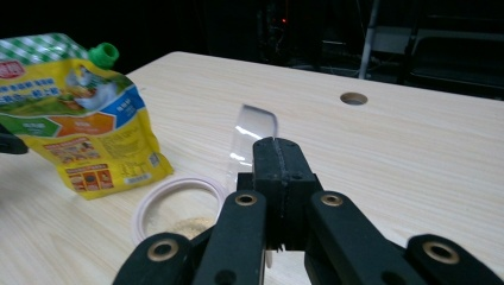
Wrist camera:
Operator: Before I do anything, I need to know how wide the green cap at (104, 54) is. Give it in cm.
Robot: About 2.3 cm.
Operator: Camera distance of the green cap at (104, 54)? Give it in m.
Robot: Roughly 0.237 m.
